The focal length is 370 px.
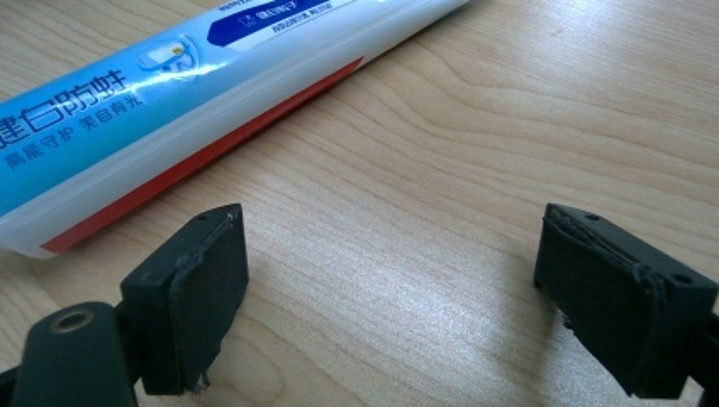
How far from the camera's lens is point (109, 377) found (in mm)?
47

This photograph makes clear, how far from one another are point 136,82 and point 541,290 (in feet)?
0.401

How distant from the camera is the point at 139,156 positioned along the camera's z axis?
96 millimetres

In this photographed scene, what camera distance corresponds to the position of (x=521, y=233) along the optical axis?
0.110 m

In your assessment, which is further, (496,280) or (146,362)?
(496,280)

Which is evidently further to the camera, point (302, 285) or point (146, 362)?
point (302, 285)

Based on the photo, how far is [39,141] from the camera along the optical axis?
8.4 cm

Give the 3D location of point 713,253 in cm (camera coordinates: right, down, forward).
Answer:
(10.3, 1.5, 10.7)

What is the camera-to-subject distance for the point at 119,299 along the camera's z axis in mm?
101

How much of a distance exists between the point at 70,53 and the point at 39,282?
0.099m

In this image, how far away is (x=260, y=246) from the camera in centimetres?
10.9

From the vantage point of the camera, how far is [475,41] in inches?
5.91

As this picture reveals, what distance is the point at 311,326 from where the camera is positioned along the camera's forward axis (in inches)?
3.88

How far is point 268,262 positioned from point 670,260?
0.297 ft

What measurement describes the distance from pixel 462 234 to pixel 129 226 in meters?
0.101

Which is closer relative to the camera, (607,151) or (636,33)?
(607,151)

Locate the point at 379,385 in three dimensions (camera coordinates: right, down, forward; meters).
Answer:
(0.005, 0.046, 0.091)

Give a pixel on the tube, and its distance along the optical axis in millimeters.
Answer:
[170, 102], 97 millimeters
